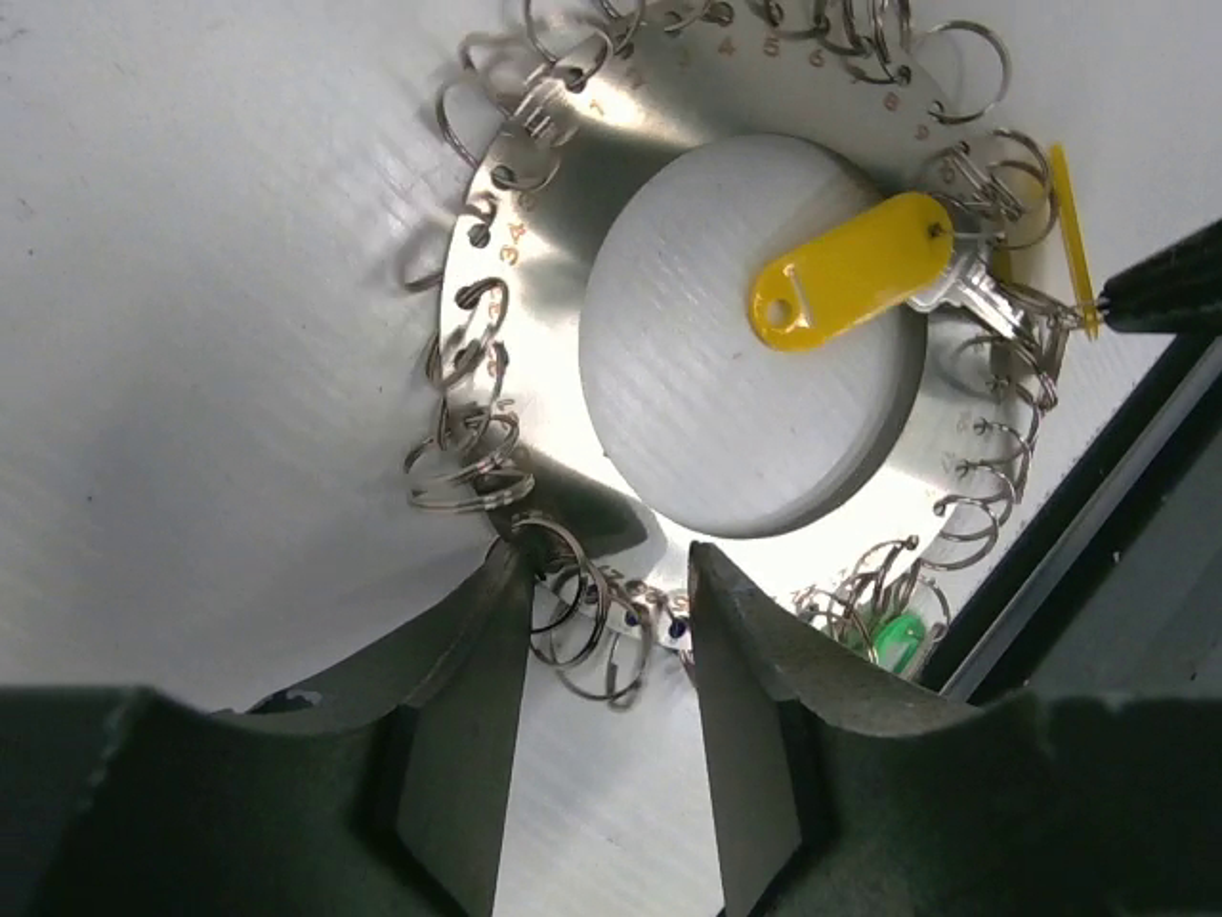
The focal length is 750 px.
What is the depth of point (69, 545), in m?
0.122
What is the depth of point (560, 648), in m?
0.162
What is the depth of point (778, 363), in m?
0.170
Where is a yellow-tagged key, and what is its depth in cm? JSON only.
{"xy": [854, 272], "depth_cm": 16.1}
